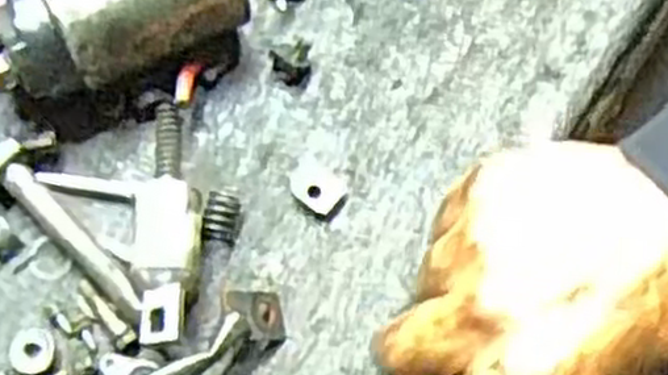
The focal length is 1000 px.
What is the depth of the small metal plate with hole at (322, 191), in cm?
40.3
